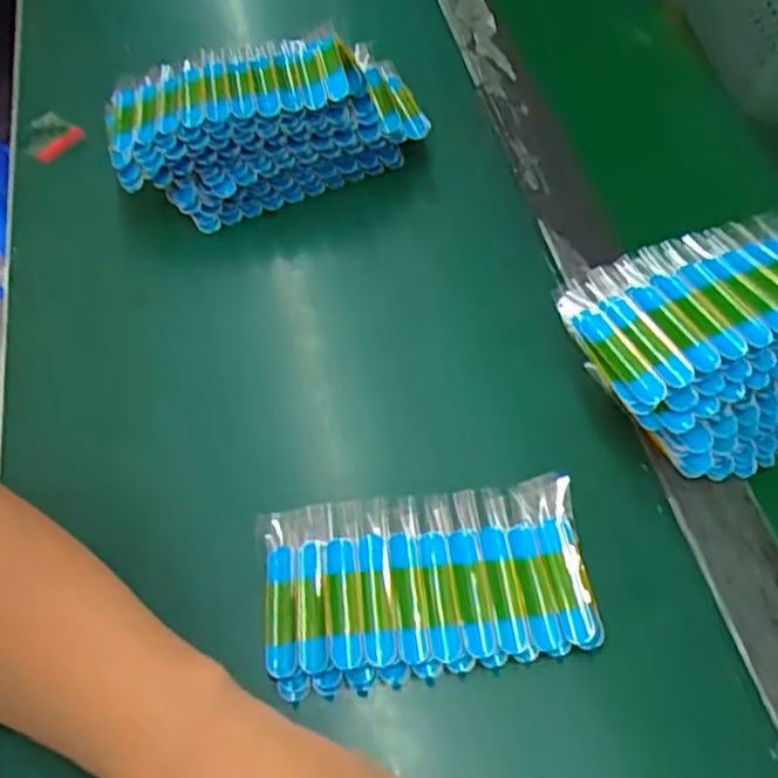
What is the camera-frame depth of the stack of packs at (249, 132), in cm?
53.3
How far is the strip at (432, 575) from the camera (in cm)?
39.2
